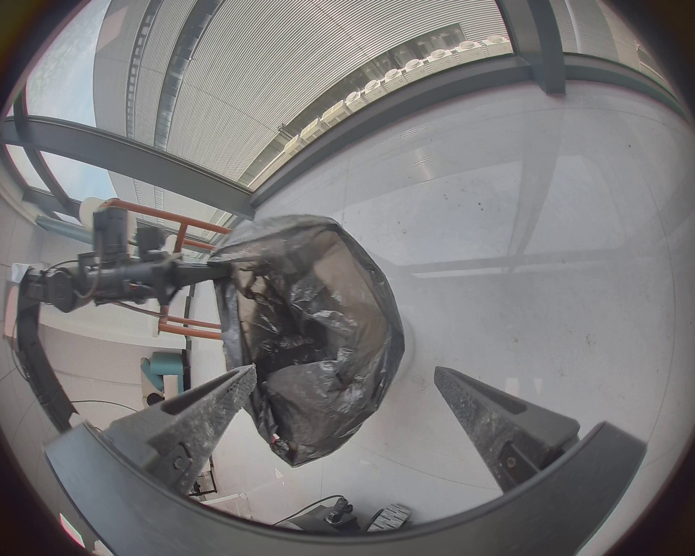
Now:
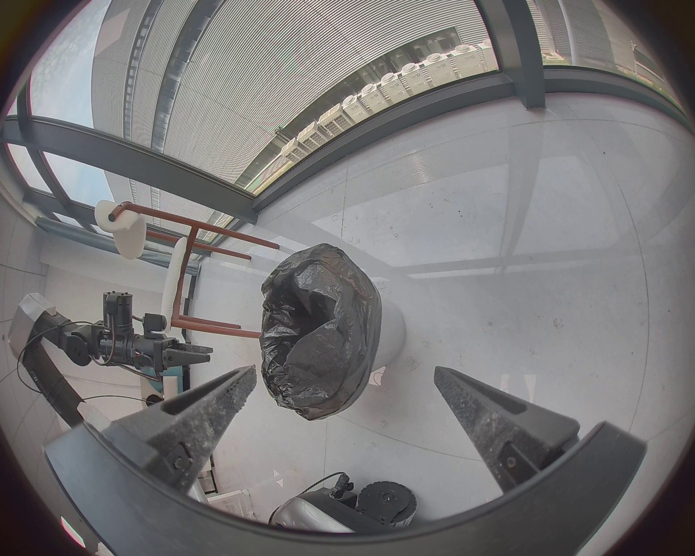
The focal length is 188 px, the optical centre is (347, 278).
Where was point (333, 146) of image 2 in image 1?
[333, 134]
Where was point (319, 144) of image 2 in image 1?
[319, 135]
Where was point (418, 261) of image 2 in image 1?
[430, 262]
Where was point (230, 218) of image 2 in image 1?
[229, 216]
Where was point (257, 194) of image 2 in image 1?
[255, 188]
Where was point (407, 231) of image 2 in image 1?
[417, 227]
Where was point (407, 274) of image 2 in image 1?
[417, 278]
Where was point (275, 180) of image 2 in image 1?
[273, 175]
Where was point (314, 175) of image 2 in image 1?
[313, 168]
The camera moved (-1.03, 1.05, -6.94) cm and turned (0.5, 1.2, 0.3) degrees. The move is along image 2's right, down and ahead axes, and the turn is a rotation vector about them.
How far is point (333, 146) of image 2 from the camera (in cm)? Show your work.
In image 1: (333, 134)
Lens distortion: too large to triangulate
Estimated depth ≈ 66.9 cm
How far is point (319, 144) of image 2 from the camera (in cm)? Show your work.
In image 1: (319, 135)
Lens distortion: too large to triangulate
Estimated depth ≈ 71.7 cm
